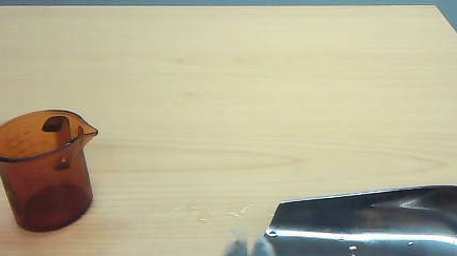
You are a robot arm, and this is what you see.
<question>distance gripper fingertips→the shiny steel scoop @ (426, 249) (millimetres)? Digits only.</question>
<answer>204</answer>
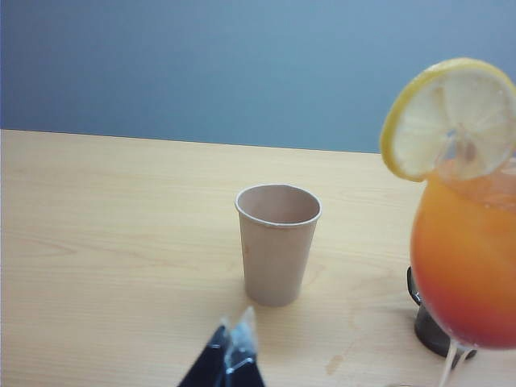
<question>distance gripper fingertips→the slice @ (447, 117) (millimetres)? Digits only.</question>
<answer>123</answer>
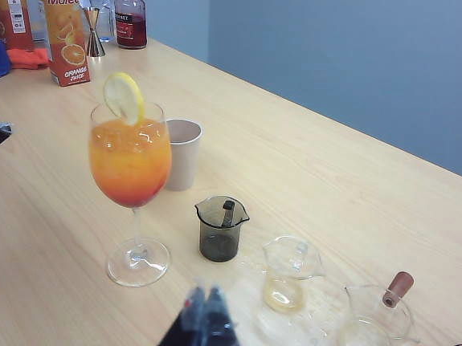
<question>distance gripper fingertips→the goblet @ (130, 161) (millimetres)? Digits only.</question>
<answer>254</answer>
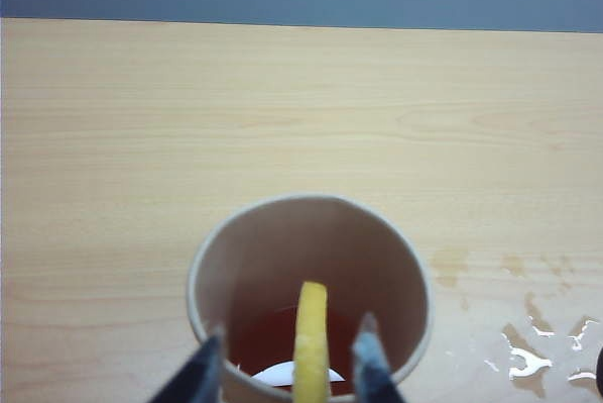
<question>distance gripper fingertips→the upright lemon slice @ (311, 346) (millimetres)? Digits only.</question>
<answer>5</answer>
